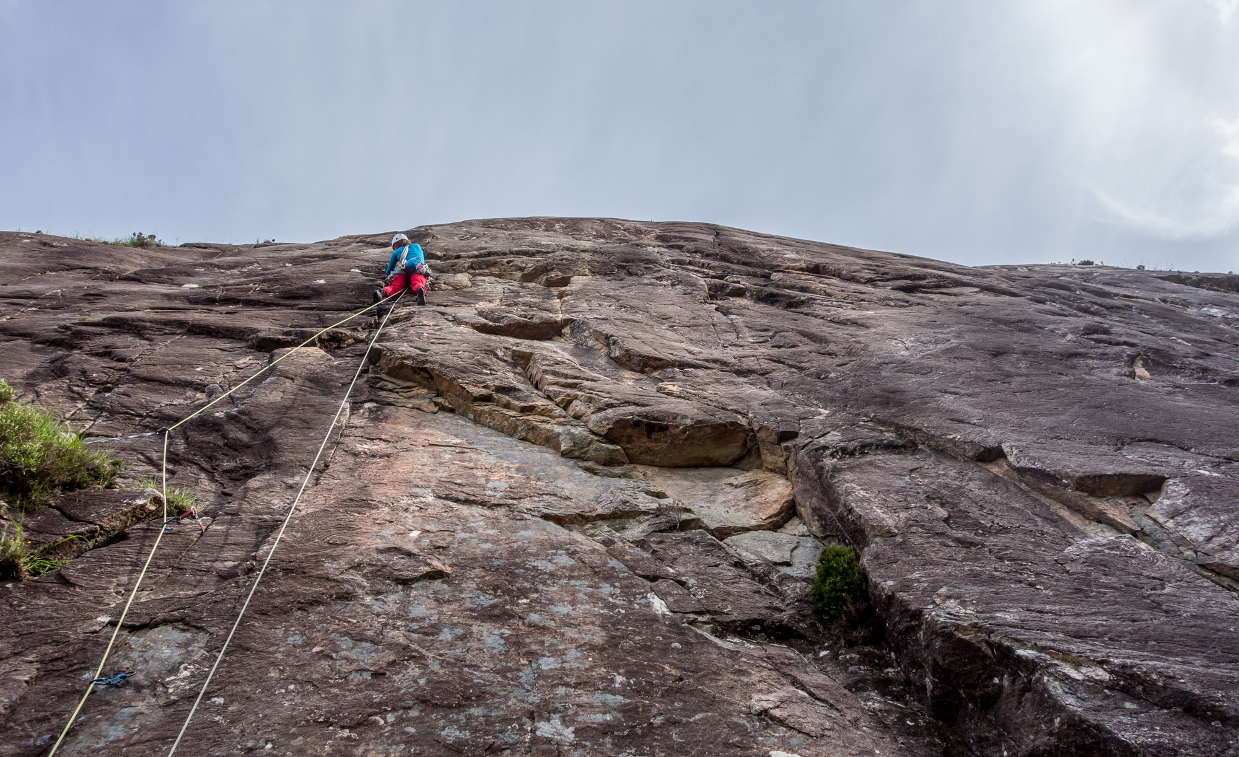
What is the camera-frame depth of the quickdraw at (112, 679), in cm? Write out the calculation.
Edges: (90, 681), (135, 672)
True size across the view: about 27.3 cm
Size in the image = sqrt((135 - 90)^2 + (681 - 672)^2) = 46 px
Focal length: about 600 px
Depth = focal length * true size / size in the image = 600 * 27.3 / 46 = 356.1 cm
